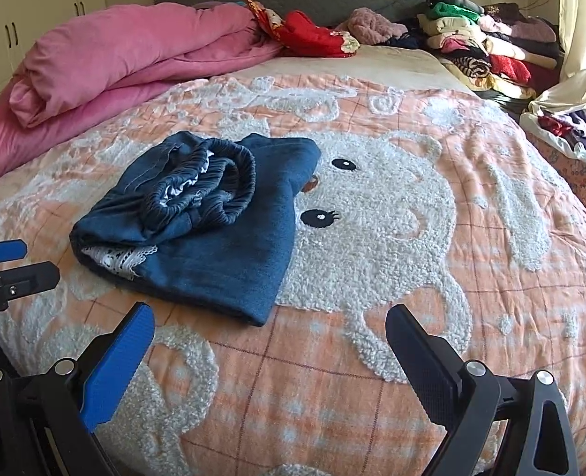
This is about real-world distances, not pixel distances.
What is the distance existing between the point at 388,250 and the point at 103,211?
0.811ft

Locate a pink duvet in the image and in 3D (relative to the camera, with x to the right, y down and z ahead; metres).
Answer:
(123,55), at (-0.369, -0.405, 0.460)

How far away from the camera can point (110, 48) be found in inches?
16.81

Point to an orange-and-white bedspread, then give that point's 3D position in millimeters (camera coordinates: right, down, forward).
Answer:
[366,388], at (49, 96, 162)

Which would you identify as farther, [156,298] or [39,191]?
[39,191]

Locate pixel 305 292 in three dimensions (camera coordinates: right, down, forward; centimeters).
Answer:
(0.9, 4.0, 21.0)

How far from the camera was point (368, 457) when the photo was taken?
13.7 cm

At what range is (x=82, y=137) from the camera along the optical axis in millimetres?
457

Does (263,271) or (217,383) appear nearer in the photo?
(217,383)

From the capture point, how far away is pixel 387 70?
0.801m

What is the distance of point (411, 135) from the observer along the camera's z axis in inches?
15.76

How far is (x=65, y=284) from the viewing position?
21.7cm

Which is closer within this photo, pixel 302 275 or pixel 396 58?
pixel 302 275

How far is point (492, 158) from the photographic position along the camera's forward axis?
34.1 centimetres

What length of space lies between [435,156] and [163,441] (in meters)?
0.436

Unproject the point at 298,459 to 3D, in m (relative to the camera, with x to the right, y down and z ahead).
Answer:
(0.007, 0.139, 0.141)

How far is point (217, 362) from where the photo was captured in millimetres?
178

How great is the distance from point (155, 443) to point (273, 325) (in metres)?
0.128

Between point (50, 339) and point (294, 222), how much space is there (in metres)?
0.255
